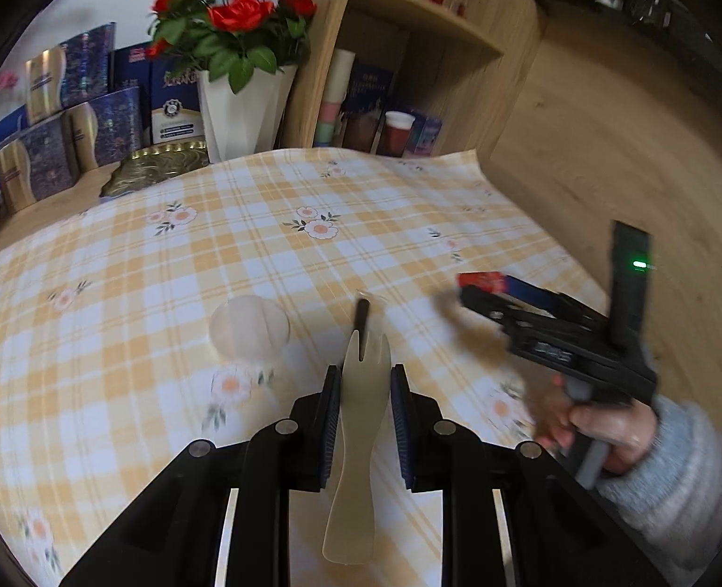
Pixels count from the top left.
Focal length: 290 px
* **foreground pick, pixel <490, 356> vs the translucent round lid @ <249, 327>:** The translucent round lid @ <249, 327>.
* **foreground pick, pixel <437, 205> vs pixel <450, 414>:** Pixel <450, 414>.
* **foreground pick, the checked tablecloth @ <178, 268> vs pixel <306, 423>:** Pixel <306, 423>.
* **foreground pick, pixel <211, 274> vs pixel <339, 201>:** Pixel <211, 274>.
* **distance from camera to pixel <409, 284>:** 305 millimetres.
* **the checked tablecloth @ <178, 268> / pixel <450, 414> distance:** 280 millimetres.
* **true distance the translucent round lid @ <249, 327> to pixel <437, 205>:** 364 millimetres.
